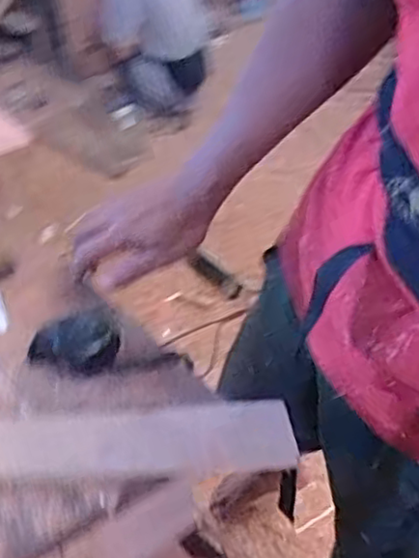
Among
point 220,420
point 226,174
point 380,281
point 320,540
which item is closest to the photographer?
point 380,281

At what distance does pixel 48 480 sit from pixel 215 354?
1535mm

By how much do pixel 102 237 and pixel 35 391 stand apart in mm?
162

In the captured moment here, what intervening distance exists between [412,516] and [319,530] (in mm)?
905

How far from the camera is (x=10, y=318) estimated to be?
606mm

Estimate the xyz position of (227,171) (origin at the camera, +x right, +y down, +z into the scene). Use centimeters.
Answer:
(1.3, -9.3, 60.2)

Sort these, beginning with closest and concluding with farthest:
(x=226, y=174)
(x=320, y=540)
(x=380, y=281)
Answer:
(x=380, y=281) < (x=226, y=174) < (x=320, y=540)

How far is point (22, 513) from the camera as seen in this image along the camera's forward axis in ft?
1.521

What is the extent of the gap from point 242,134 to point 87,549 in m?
0.361

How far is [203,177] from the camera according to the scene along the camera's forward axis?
603mm

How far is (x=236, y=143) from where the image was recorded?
589 millimetres

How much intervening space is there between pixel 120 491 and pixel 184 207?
259 millimetres

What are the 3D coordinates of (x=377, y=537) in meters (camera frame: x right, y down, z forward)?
(0.159, 0.248, 0.650)

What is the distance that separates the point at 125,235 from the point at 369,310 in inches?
9.21

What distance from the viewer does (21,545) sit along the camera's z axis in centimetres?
45.0

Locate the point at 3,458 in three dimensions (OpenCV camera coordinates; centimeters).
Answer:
(-16.0, 13.9, 49.4)

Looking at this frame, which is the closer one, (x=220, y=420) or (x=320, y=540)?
(x=220, y=420)

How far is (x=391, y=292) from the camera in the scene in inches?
18.77

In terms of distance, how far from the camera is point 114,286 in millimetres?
629

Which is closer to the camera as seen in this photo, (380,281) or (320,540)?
(380,281)

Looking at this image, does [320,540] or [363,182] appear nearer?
[363,182]

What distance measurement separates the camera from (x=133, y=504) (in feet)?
1.652

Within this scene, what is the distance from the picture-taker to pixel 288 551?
4.673ft
